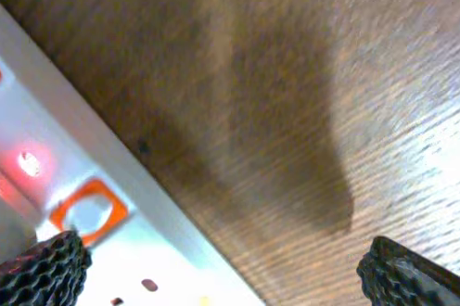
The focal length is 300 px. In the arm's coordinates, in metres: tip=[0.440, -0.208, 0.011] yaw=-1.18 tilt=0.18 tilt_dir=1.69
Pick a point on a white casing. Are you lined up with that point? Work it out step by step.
White casing: pixel (163, 241)
Spot straight below the gripper: (235, 211)
Gap right in the picture ≈ -0.021 m
Gap up in the picture ≈ 0.000 m
Picture right, in the arm's axes = (cos(yaw), sin(yaw)) = (cos(-1.18), sin(-1.18)) = (0.381, -0.925)
Picture up, in the arm's axes = (-sin(yaw), cos(yaw)) = (0.925, 0.381)
Move = gap right × picture right + gap up × picture up = -0.021 × (0.381, -0.925) + 0.000 × (0.925, 0.381) = (-0.008, 0.019) m
Target = tip + move = (0.440, -0.208) + (-0.008, 0.019) = (0.432, -0.189) m
Distance to move = √((-0.008)² + 0.019²) = 0.021 m
Lined up (within 0.02 m)? 0.021 ≥ 0.02, so no
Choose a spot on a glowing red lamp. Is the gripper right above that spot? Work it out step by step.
Glowing red lamp: pixel (28, 165)
Spot straight below the gripper: (235, 211)
Gap right in the picture ≈ -0.059 m
Gap up in the picture ≈ 0.028 m
Picture right, in the arm's axes = (cos(yaw), sin(yaw)) = (cos(-1.18), sin(-1.18)) = (0.381, -0.925)
Picture up, in the arm's axes = (-sin(yaw), cos(yaw)) = (0.925, 0.381)
Move = gap right × picture right + gap up × picture up = -0.059 × (0.381, -0.925) + 0.028 × (0.925, 0.381) = (0.003, 0.065) m
Target = tip + move = (0.440, -0.208) + (0.003, 0.065) = (0.443, -0.143) m
Distance to move = √(0.003² + 0.065²) = 0.065 m
Lined up (within 0.02 m)? 0.065 ≥ 0.02, so no
